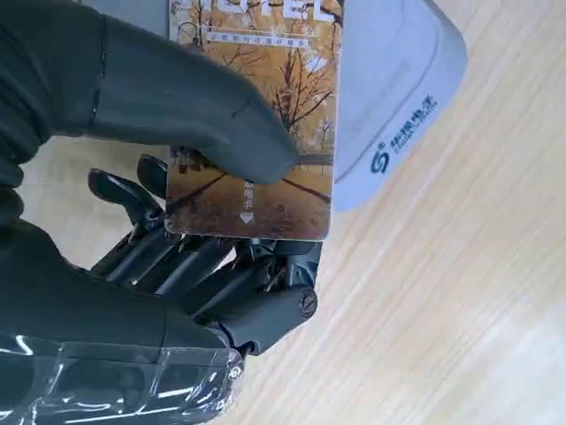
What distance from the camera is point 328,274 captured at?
20.4 cm

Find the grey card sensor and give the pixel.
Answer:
(393, 83)

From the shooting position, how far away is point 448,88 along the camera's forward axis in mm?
147

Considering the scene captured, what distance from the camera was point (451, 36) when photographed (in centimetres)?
13.7

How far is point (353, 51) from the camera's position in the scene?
0.144 m
